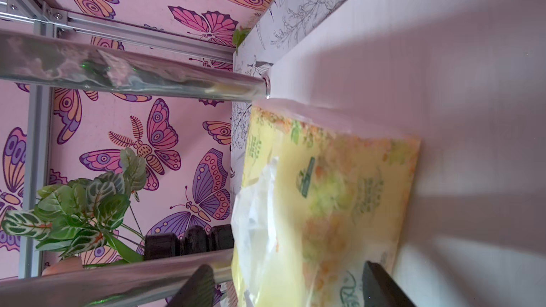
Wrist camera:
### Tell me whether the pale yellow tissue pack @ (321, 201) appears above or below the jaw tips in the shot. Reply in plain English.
In the shot, the pale yellow tissue pack @ (321, 201) is above the jaw tips.

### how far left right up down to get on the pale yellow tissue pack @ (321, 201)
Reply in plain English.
The offset is 0.012 metres to the right and 0.027 metres up.

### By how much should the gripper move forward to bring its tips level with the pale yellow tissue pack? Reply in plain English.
0.011 metres or so.

